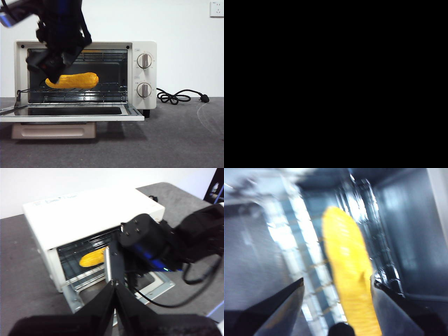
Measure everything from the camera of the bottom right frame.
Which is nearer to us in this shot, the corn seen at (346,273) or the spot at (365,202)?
The corn seen at (346,273).
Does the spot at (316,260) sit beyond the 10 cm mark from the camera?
Yes.
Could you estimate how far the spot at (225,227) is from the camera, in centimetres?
18.0 cm.
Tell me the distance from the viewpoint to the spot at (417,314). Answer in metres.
0.077 m.
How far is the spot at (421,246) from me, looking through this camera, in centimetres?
29.3 cm.
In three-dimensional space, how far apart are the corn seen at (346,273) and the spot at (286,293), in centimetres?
8.1 cm.
